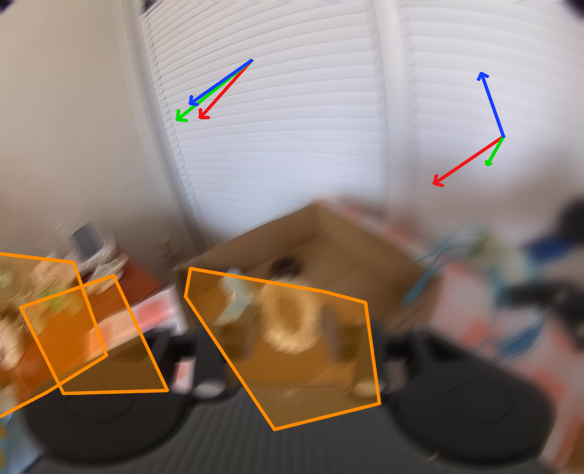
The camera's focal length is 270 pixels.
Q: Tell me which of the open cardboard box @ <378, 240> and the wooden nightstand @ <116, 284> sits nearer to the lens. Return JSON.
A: {"estimate": "open cardboard box"}
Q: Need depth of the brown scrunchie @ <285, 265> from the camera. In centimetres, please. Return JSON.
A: {"estimate_cm": 40.9}
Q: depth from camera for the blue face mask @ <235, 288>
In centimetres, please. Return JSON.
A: {"estimate_cm": 28.3}
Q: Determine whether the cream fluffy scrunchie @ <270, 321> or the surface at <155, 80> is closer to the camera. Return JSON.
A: {"estimate": "cream fluffy scrunchie @ <270, 321>"}
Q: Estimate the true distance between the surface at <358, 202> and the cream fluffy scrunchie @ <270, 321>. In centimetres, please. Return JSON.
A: {"estimate_cm": 46.4}
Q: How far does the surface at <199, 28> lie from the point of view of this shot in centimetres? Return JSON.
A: {"estimate_cm": 49.9}
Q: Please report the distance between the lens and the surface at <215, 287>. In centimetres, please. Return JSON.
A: {"estimate_cm": 40.8}
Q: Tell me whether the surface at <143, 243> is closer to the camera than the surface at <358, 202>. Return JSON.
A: {"estimate": false}
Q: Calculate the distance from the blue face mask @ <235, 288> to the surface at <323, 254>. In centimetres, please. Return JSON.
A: {"estimate_cm": 18.2}
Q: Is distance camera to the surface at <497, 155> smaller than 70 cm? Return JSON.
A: {"estimate": true}
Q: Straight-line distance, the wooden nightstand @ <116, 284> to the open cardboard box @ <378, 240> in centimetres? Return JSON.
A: {"estimate_cm": 59.3}
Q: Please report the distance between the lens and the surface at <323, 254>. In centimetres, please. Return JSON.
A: {"estimate_cm": 42.5}
